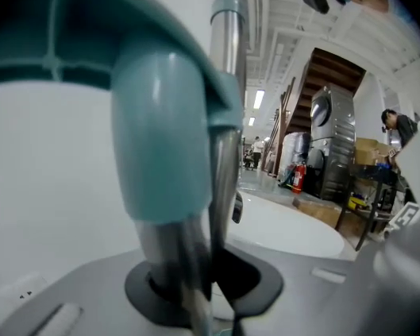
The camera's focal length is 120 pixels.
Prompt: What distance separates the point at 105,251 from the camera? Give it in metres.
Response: 0.143 metres

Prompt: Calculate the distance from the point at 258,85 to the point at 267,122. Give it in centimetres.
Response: 204.2 centimetres

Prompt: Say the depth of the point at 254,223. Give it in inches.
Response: 11.5 inches

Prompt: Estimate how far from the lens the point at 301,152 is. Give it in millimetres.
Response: 2013 millimetres

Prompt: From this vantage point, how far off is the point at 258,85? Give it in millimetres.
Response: 2692 millimetres

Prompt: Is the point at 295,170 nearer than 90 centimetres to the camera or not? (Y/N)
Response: N

